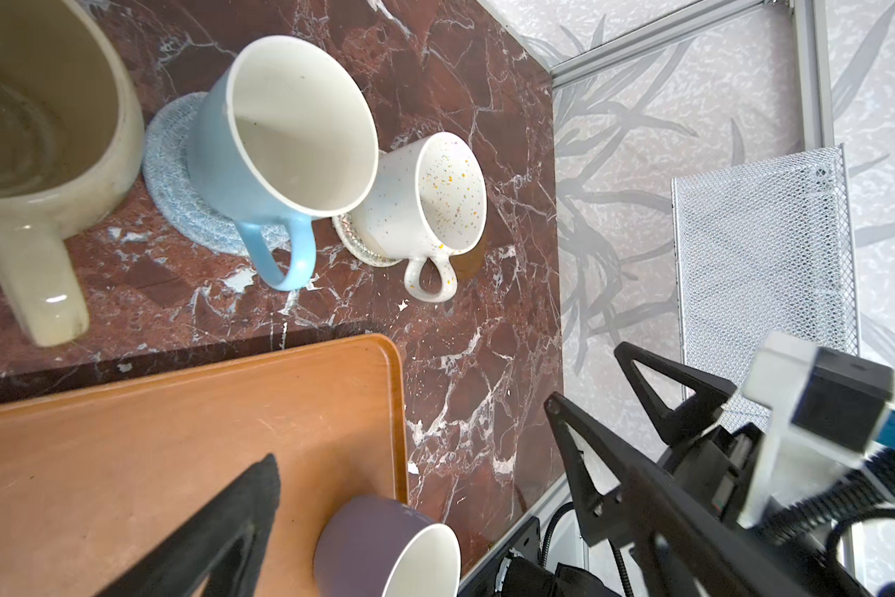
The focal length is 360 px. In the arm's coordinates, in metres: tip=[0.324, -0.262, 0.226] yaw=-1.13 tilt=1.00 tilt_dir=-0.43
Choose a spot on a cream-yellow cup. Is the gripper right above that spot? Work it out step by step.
Cream-yellow cup: pixel (25, 99)
Spot straight below the gripper: (189, 388)
Offset right in the image ≈ -0.078 m
Offset up in the image ≈ 0.141 m
Image right, in the arm's axes = (cos(yaw), sin(yaw)) = (cos(-1.13), sin(-1.13)) = (0.427, -0.904)
Image up, in the arm's axes = (-sin(yaw), cos(yaw)) = (0.904, 0.427)
Move = offset right · image right + offset up · image up = -0.078 · (0.427, -0.904) + 0.141 · (0.904, 0.427) = (0.094, 0.131) m
Goal = tip + move = (0.324, -0.262) + (0.094, 0.131) = (0.418, -0.131) m
Distance to move = √(0.094² + 0.131²) = 0.161 m
Lined up (within 0.02 m)? 0.161 ≥ 0.02, so no
